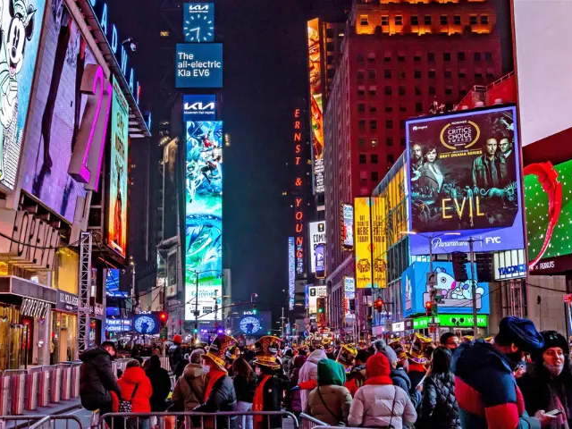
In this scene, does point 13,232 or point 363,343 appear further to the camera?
point 13,232

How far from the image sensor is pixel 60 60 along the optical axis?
39217 mm

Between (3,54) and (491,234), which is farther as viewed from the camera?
(491,234)

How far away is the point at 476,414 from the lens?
559 cm

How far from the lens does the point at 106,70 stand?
2086 inches

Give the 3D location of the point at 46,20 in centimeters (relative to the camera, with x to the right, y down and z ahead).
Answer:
(-1036, -843, 3369)

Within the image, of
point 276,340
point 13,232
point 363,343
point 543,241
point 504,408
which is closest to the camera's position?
point 504,408

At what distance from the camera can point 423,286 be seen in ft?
226

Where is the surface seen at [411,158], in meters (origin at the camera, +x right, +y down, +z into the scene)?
(9.78, -4.35, 60.68)

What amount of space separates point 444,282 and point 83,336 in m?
35.0

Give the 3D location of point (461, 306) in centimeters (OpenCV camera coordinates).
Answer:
(1500, 782, 6659)

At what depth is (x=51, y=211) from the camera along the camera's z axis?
4087 cm

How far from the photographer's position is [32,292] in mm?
37025

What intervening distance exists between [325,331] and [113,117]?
26.7 m

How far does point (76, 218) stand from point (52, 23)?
1306 centimetres

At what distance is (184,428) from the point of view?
11.5 meters

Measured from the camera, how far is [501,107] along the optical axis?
2279 inches

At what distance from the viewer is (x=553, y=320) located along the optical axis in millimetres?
62468

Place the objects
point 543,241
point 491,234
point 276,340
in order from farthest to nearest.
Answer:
1. point 491,234
2. point 543,241
3. point 276,340

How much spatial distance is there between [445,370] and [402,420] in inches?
29.2

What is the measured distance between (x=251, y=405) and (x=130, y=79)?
5357 centimetres

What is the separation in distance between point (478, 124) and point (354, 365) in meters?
48.2

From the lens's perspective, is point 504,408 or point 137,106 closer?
point 504,408
